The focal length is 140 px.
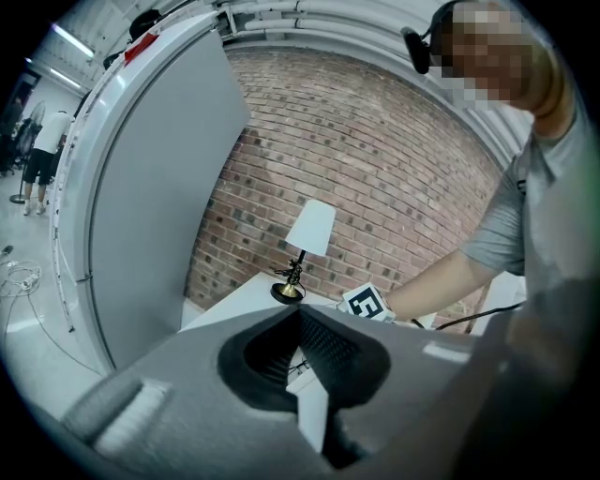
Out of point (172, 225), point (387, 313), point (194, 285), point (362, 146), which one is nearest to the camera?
point (387, 313)

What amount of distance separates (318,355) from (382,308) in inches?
7.35

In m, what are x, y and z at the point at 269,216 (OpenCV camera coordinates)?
(-0.149, -0.111, 0.694)

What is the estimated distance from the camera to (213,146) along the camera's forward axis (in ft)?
1.64

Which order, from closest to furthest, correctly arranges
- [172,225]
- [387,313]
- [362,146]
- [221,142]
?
1. [387,313]
2. [172,225]
3. [221,142]
4. [362,146]

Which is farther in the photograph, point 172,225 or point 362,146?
point 362,146

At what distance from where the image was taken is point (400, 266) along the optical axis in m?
0.67

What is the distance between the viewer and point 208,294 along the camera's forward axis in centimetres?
72.5

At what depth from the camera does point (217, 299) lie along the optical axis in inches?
28.51

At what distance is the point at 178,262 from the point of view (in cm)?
56.8

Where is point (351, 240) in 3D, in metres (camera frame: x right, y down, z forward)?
(0.256, 0.011, 0.680)

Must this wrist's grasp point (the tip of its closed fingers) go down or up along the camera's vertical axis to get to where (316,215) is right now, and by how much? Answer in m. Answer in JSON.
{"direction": "up", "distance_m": 0.134}

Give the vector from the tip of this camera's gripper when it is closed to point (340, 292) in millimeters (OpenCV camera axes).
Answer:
(205, 231, 580)

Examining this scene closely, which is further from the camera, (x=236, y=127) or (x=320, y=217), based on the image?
(x=236, y=127)

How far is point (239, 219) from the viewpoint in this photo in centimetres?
70.1

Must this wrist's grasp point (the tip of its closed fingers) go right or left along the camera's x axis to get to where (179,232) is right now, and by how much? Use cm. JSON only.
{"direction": "left", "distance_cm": 53.8}

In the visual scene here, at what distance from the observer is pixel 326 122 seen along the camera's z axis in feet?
2.18

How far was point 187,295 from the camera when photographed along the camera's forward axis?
733 millimetres

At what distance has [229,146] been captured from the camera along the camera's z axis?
0.59 m

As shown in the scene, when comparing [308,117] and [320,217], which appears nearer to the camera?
[320,217]

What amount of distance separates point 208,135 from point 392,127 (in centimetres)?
100.0

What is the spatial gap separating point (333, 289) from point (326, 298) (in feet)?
0.19

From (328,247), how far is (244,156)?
0.67m

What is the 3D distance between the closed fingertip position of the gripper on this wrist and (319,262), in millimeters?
590

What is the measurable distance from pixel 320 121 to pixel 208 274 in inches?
42.59

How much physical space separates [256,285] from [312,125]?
871 mm

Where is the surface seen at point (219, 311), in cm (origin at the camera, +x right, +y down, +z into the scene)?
(-20.2, 18.8, 30.9)
